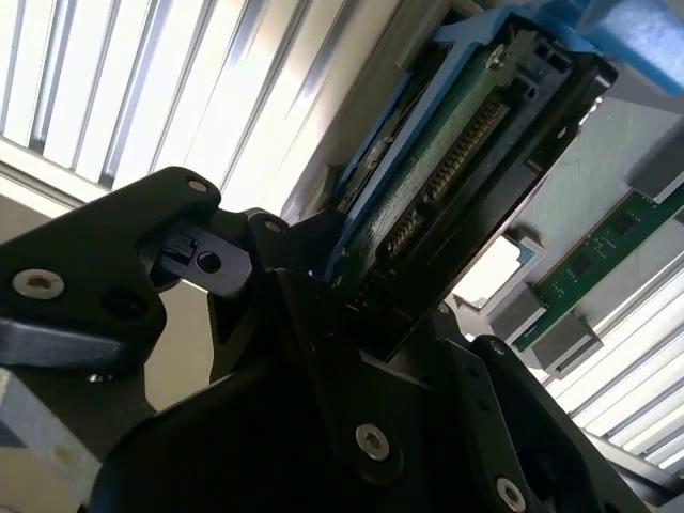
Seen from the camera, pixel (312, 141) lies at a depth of 0.23 metres.
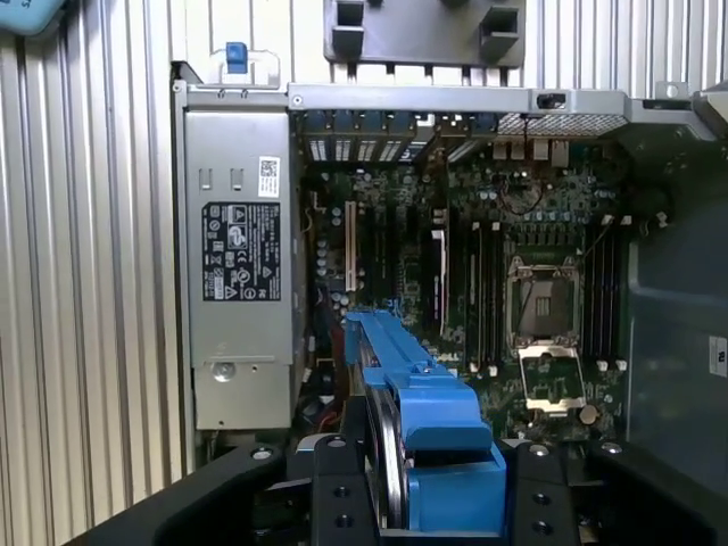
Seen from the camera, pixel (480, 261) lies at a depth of 0.45 metres.
